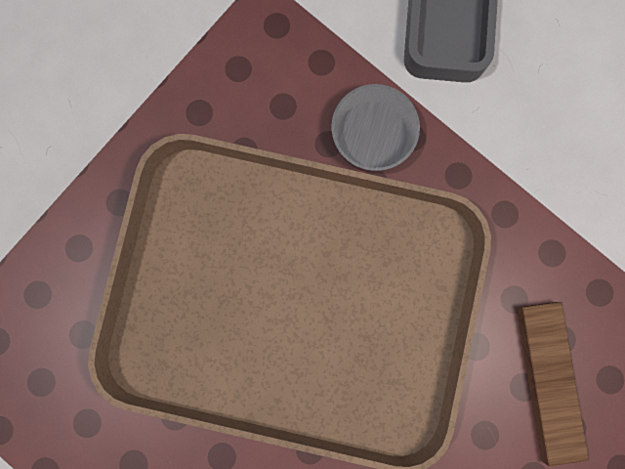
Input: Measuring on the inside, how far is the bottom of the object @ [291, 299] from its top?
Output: About 0.035 meters.
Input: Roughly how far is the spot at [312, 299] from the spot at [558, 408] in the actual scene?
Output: About 0.210 meters.
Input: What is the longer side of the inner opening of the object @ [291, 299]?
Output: About 0.270 meters.
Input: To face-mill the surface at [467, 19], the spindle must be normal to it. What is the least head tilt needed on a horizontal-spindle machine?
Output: About 90°.
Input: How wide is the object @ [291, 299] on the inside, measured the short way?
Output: About 0.205 meters.
